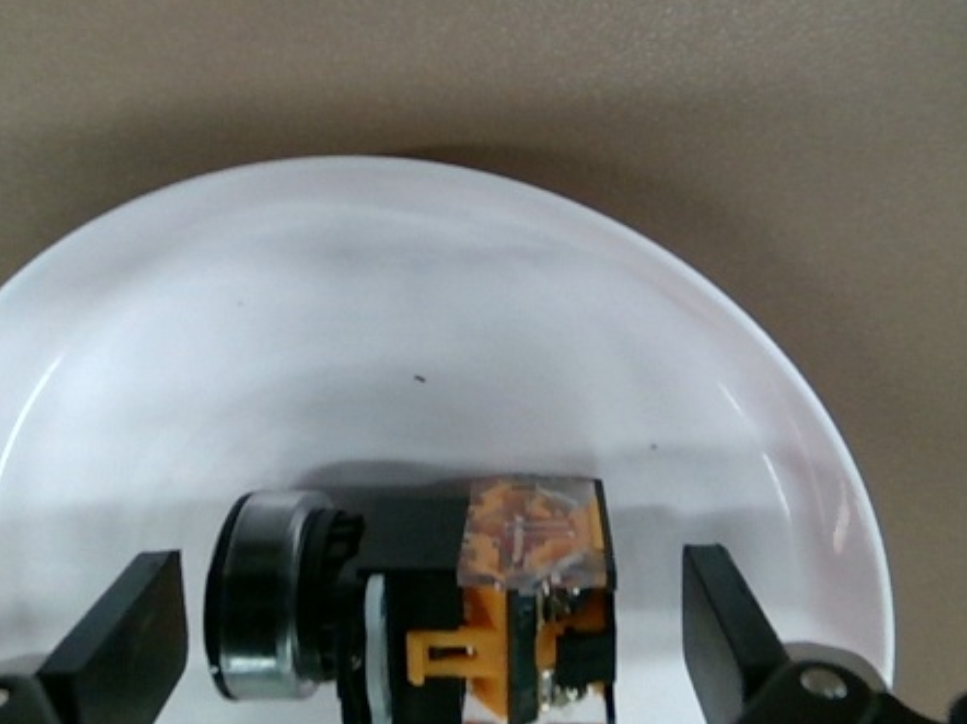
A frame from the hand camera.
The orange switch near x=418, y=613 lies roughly 1.2 inches from the fingertips.
